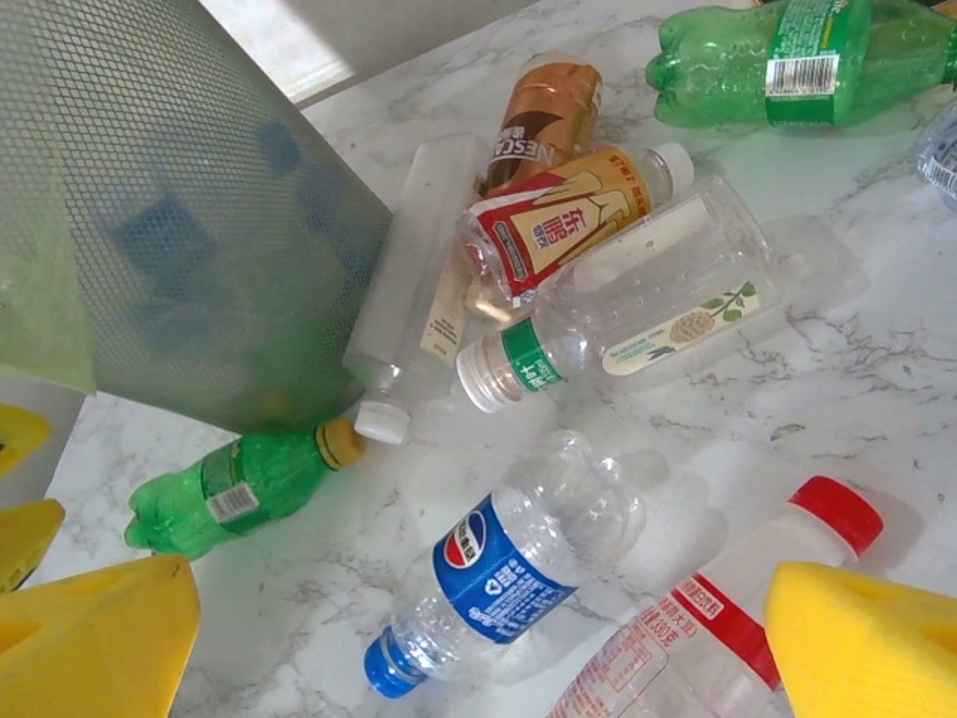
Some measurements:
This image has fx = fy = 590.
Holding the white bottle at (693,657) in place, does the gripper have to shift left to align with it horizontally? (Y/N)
N
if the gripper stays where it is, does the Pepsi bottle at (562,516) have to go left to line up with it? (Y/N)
Y
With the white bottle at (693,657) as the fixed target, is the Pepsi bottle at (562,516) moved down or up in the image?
down
